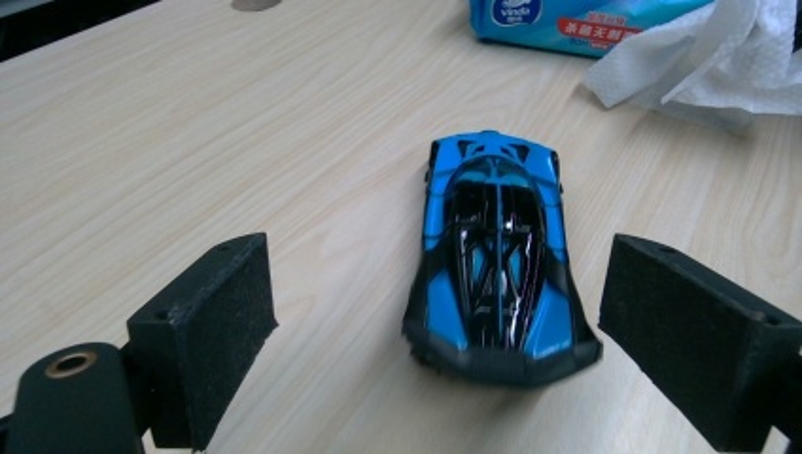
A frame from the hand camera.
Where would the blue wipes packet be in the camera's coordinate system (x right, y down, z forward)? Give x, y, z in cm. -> (12.7, -14.2, 29.0)
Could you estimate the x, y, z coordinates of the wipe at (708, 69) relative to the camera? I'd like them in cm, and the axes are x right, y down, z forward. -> (16.2, -8.3, 21.4)
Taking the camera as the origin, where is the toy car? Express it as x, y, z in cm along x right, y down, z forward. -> (3.3, 3.5, 14.4)
